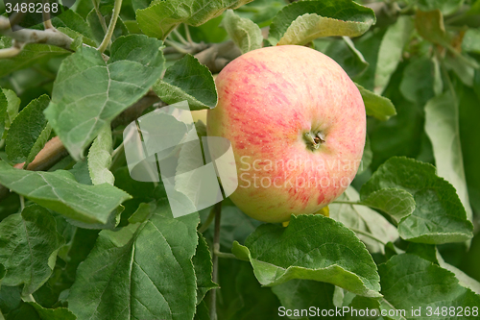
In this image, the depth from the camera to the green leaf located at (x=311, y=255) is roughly thirty-one centimetres.
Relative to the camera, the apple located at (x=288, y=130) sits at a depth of thirty centimetres.
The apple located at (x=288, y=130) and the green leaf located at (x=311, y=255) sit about six centimetres from each other.
